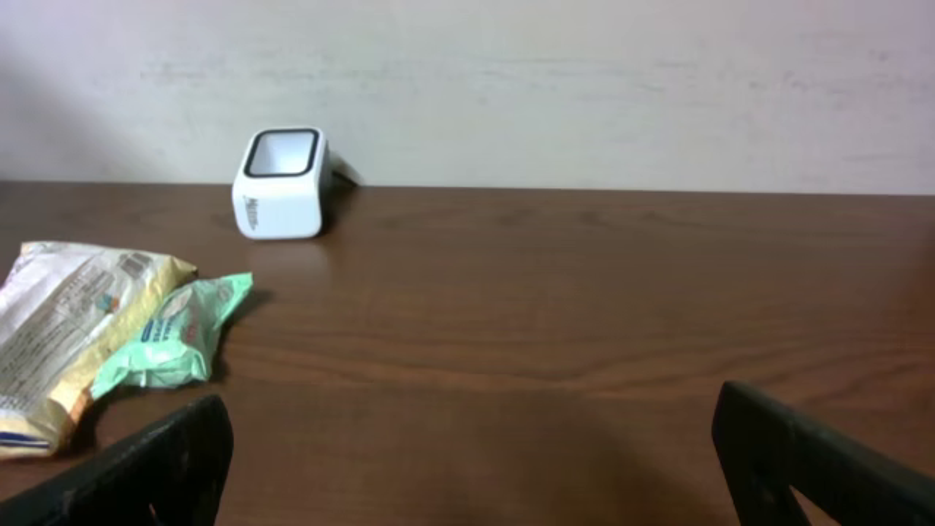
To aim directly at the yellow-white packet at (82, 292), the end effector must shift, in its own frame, down.
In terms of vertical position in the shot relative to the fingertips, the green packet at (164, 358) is further up.
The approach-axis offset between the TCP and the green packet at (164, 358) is 17.7 cm.
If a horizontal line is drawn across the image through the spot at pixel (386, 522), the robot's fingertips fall above it.
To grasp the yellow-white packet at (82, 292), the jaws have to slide left.
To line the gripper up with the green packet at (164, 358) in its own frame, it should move 19.4 cm to the left and 11.3 cm down.
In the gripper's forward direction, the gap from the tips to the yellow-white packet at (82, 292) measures 21.6 cm.
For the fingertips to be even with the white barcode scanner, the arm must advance 39.9 cm.
